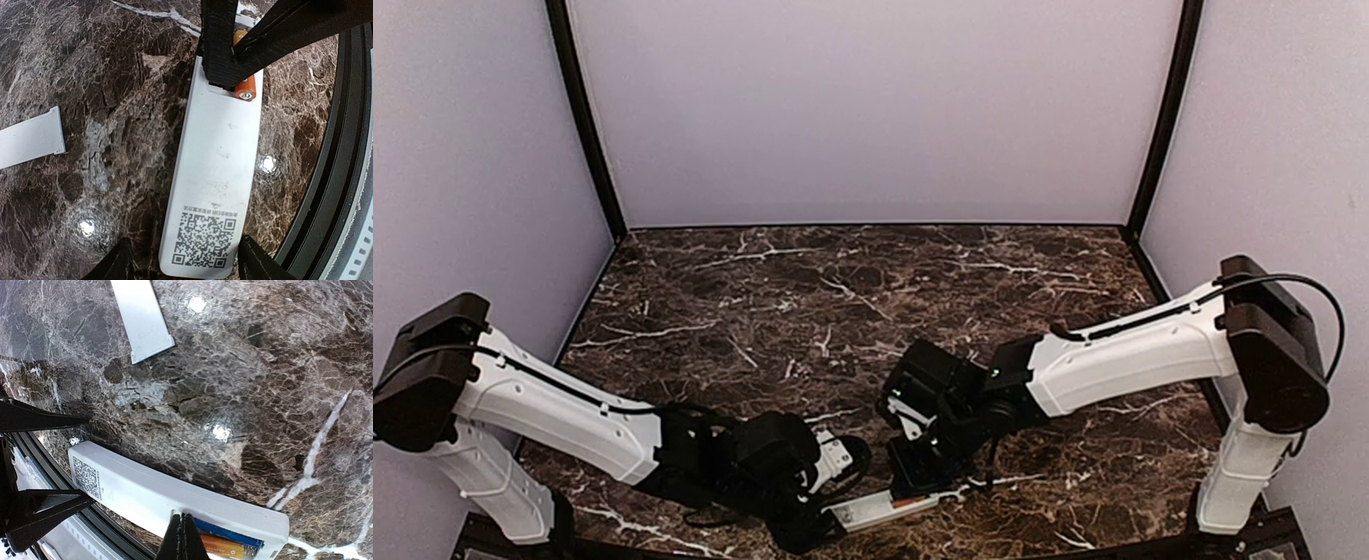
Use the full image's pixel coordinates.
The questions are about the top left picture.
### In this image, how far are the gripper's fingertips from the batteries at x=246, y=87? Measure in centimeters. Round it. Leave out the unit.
8

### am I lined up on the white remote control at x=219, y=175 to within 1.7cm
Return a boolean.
False

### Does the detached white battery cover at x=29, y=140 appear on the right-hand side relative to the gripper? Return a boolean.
False

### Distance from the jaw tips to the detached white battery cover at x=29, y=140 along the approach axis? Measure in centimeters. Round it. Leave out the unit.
2

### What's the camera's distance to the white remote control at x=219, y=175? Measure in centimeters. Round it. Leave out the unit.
8

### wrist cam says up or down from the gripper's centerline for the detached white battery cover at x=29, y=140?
up

